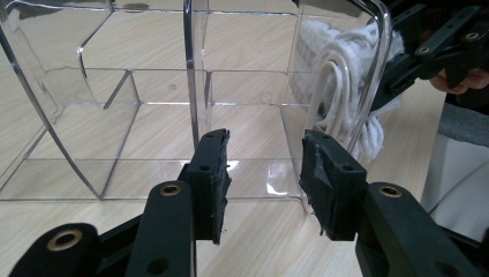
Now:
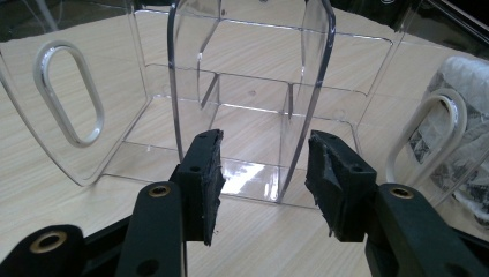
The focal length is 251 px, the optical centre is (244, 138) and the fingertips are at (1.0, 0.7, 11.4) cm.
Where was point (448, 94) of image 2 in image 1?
[335, 59]
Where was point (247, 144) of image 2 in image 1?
[169, 142]
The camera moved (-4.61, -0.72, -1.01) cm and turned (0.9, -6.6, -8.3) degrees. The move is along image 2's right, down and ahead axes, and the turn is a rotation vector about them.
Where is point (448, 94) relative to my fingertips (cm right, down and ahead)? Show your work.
Match in image 1: (335, 59)
Lens distortion: small
With the camera's turn undone = (335, 59) rotated by (-0.9, 6.6, 8.3) degrees = (380, 76)
Parallax in x = 380 - 448 = -68 px
Pixels from centre = 380 - 244 = 136 px
Depth = (focal length * move right - pixels from centre * move ahead) / parallax = (251 * (-4.61) - 136 * (-1.01)) / (-68) = (-1157.11 - (-137.36)) / (-68) = -1019.75 / (-68) = 15.0 cm
Right of the camera = (x - centre x) * depth / focal length = (448 - 244) * 15.0 / 251 = 12.2 cm
Down from the camera = (y - centre y) * depth / focal length = (94 - 138) * 15.0 / 251 = -2.6 cm
Offset = (right, down, depth) - fingertips = (12.2, -2.6, 15.0) - (1.0, 0.7, 11.4) = (11.2, -3.3, 3.6) cm
Would closing now pinch that exact spot? no
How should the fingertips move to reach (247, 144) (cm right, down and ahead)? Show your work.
Match in image 1: (169, 142)
Lens distortion: small
With the camera's turn undone = (169, 142) rotated by (-0.9, 6.6, 8.3) degrees = (199, 137)
Parallax in x = 199 - 247 = -48 px
Pixels from centre = 199 - 244 = -45 px
Depth = (focal length * move right - pixels from centre * move ahead) / parallax = (251 * (-4.61) - (-45) * (-1.01)) / (-48) = (-1157.11 - 45.45) / (-48) = -1202.56 / (-48) = 25.1 cm
Right of the camera = (x - centre x) * depth / focal length = (247 - 244) * 25.1 / 251 = 0.3 cm
Down from the camera = (y - centre y) * depth / focal length = (144 - 138) * 25.1 / 251 = 0.6 cm
Offset = (right, down, depth) - fingertips = (0.3, 0.6, 25.1) - (1.0, 0.7, 11.4) = (-0.7, -0.1, 13.7) cm
Would closing now pinch that exact spot? no
